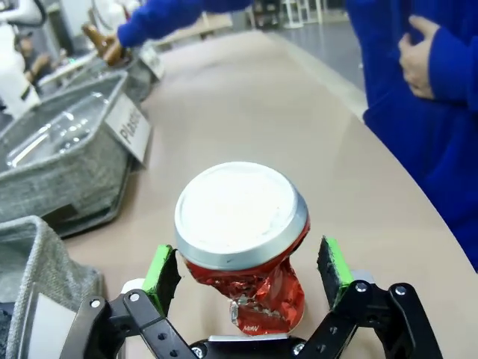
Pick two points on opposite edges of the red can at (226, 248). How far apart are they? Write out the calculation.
Physical size ≈ 4.2 cm
Edge pixels: (178, 248), (296, 248)
Size in pixels = 296 − 178 = 118 px
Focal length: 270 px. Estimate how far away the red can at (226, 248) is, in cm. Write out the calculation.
Depth = focal length × physical size / size in pixels = 270 × 4.2 / 118 = 9.6 cm
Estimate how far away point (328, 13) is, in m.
3.80
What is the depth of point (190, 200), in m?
0.10
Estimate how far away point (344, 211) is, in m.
0.23
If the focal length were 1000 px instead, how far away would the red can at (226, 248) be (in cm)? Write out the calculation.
Depth = focal length × physical size / size in pixels = 1000 × 4.2 / 118 = 35.6 cm
